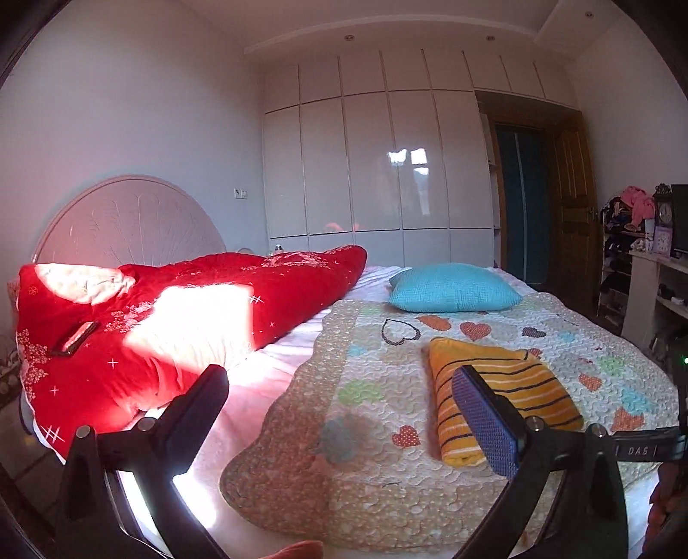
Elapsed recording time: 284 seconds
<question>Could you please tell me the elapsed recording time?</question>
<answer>284 seconds</answer>
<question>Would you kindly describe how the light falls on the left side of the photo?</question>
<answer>Bright sunlight falls in strong patches there, leaving some areas overexposed.</answer>
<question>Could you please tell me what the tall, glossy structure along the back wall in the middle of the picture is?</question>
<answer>It is a large built-in wardrobe with pale, glossy doors.</answer>
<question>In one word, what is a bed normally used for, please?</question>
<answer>Sleeping</answer>
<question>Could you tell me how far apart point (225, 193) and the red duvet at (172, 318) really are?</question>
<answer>165.1 cm</answer>
